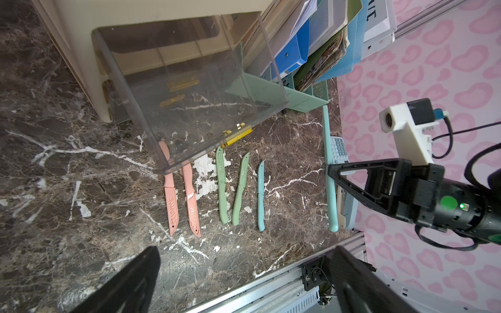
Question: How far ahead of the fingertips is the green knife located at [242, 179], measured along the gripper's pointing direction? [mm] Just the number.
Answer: 303

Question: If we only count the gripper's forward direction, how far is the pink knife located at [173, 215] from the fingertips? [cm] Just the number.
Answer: 19.1

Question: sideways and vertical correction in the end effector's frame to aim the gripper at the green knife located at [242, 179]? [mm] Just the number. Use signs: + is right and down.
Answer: [-5, 159]

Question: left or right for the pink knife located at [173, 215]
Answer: left

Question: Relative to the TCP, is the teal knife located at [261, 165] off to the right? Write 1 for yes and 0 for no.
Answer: 1

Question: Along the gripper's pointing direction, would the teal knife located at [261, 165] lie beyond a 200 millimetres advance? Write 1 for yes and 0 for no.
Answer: 1

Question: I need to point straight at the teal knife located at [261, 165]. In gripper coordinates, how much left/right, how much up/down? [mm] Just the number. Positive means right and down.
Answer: [47, 150]

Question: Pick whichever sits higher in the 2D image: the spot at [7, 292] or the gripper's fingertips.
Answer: the gripper's fingertips

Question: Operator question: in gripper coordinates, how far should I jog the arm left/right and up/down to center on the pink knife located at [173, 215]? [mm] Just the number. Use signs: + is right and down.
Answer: [-138, 161]

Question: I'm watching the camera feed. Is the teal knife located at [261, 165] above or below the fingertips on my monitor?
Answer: above

